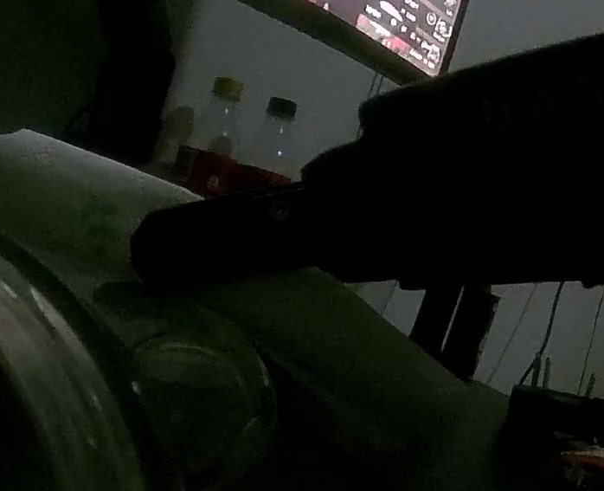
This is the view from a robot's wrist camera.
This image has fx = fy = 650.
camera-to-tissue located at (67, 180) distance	17.6cm
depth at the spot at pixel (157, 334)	16.7cm
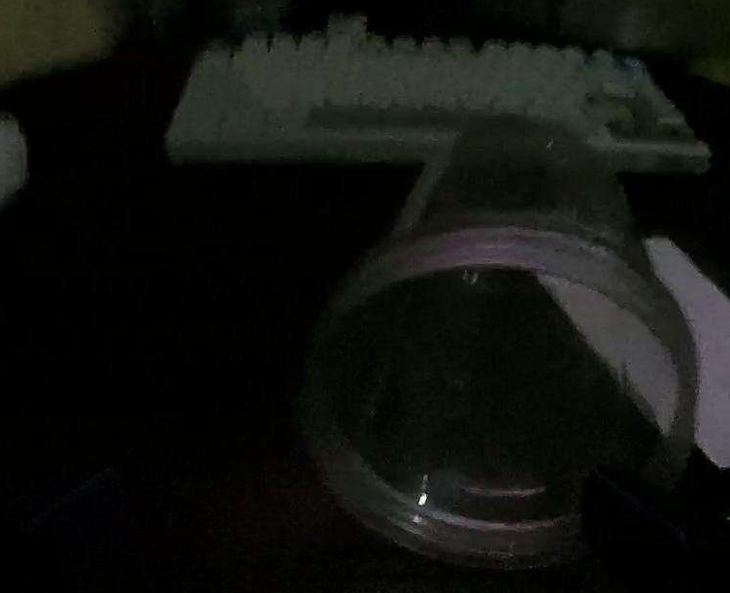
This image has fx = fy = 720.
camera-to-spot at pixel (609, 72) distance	46.4cm
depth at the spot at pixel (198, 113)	40.3cm
